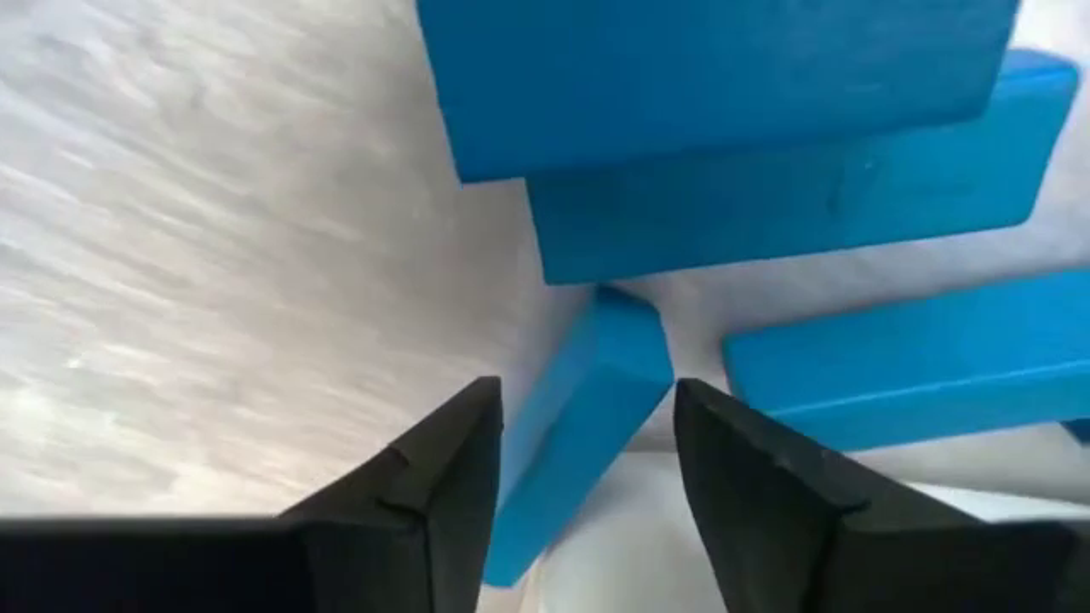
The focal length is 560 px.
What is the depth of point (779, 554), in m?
0.072
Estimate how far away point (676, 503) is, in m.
0.122
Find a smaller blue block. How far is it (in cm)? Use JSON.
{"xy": [595, 383], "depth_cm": 9.5}
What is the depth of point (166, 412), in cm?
13.8
